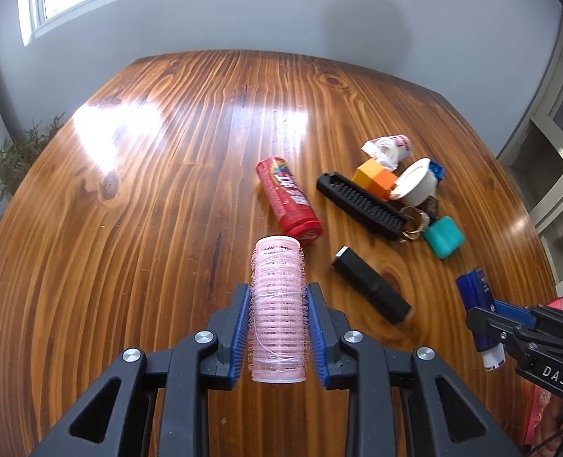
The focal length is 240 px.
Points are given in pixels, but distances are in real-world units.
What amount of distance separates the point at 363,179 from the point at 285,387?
0.688 feet

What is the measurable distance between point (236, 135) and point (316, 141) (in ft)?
0.35

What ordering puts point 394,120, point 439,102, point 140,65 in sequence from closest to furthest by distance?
point 394,120, point 140,65, point 439,102

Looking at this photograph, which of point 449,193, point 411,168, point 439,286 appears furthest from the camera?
point 449,193

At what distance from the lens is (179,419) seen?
4.2 cm

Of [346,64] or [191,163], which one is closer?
[191,163]

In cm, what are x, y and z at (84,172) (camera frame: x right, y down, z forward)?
(-26.2, -7.5, 24.1)

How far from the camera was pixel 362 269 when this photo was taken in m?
0.19

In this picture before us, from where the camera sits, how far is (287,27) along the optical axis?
525mm

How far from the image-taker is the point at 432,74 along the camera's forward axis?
598 mm

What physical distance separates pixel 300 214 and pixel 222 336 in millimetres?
138

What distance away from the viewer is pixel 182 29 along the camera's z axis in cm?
50.4

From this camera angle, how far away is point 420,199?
0.758 feet

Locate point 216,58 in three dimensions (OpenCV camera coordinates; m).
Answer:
(-0.157, -0.419, 0.480)

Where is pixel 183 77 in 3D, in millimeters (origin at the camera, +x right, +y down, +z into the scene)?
(-200, -311, 403)

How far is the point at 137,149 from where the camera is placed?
0.888 ft

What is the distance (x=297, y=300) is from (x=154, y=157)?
0.26 metres

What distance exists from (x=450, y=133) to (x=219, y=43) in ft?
2.20

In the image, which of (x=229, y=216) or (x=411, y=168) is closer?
(x=229, y=216)

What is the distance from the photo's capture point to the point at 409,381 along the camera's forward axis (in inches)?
2.45

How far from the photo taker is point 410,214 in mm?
238

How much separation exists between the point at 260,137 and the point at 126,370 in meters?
0.30

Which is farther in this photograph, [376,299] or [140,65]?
[140,65]
